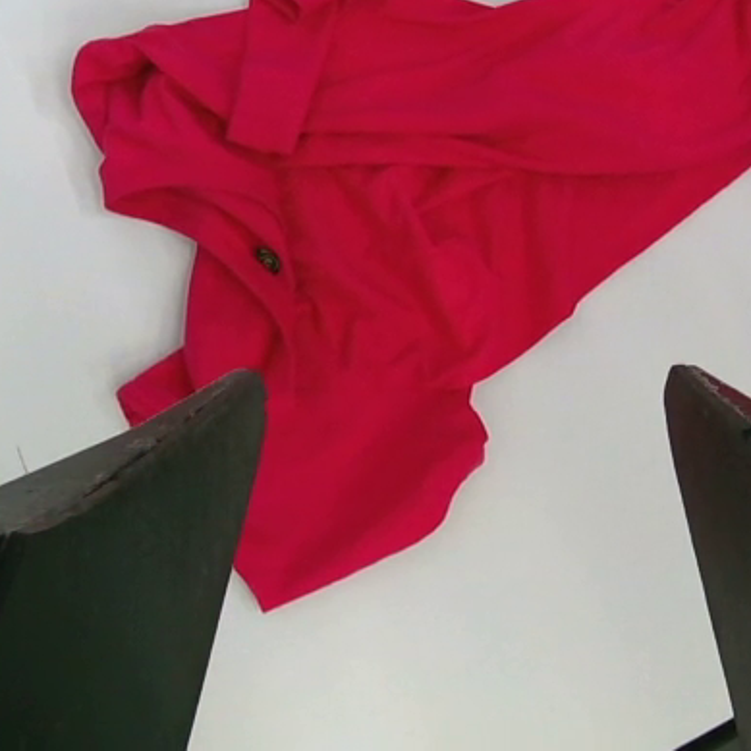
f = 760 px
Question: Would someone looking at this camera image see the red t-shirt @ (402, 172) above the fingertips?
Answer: Yes.

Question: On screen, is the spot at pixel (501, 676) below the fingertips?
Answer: Yes.

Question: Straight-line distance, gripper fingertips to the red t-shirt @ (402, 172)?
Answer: 35.0 cm.

